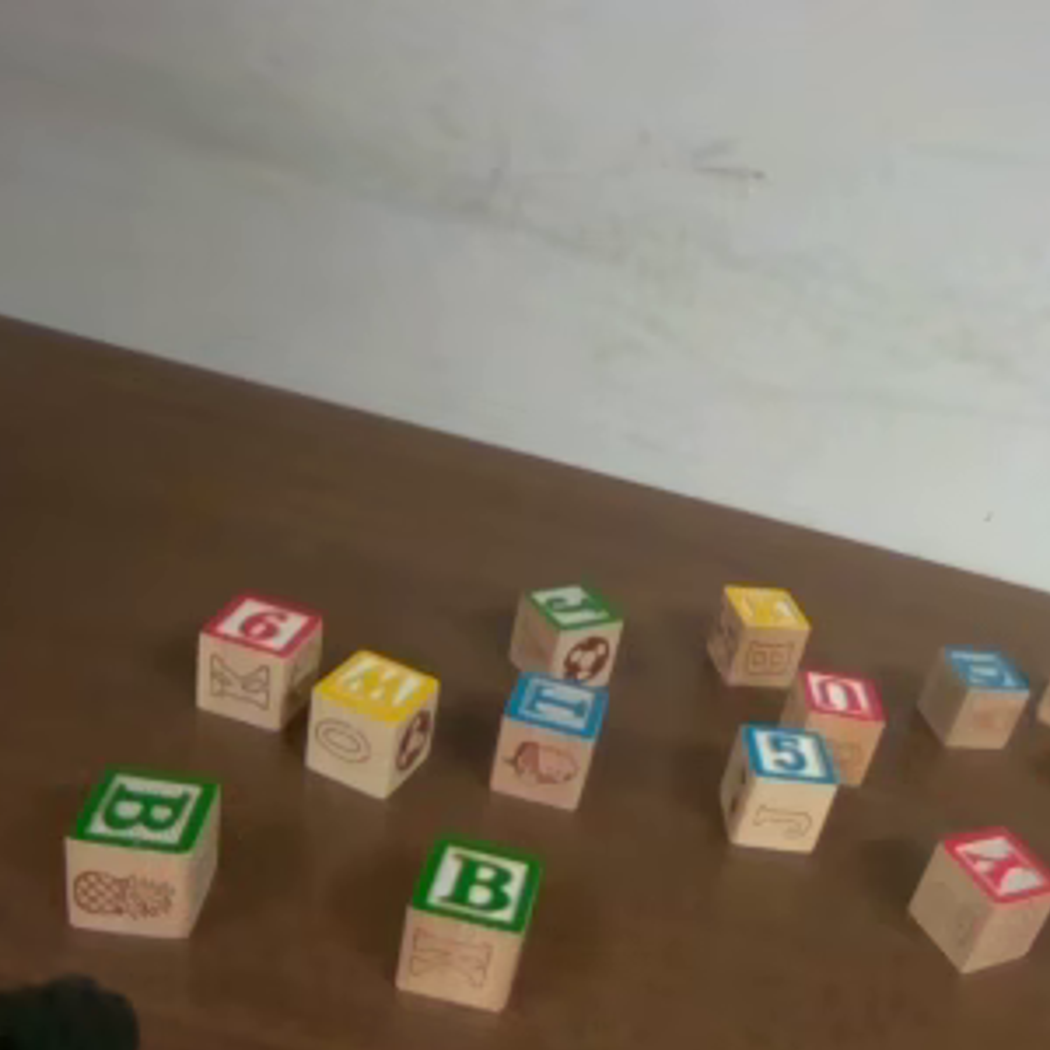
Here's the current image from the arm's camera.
Q: Relative to the block at (145, 834), is steering to the left a move toward or away from it?
Options: toward | away from
A: toward
Q: To shift the view from the block at (145, 834) toward the cube at (470, 908), should the camera pan left or right?
Options: left | right
A: right
